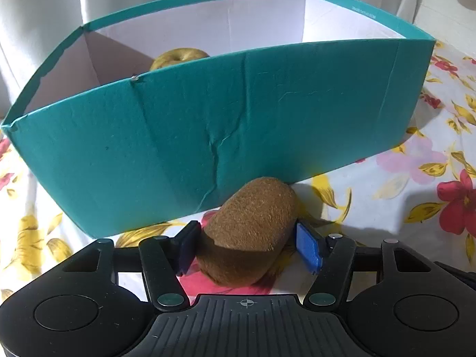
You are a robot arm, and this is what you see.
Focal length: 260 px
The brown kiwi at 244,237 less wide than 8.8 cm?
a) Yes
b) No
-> a) Yes
